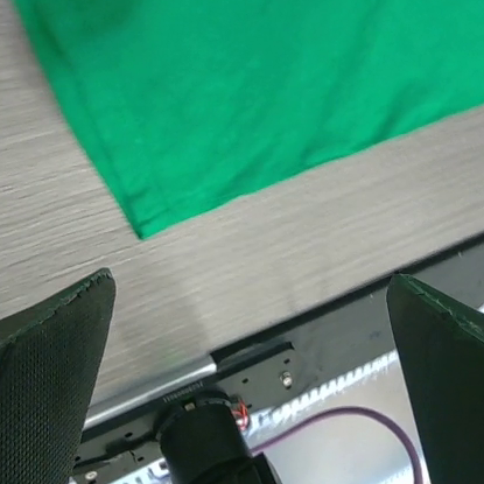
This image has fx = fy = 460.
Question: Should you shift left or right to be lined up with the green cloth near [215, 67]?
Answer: left

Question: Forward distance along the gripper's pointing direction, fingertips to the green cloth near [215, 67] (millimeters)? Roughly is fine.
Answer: 131 mm

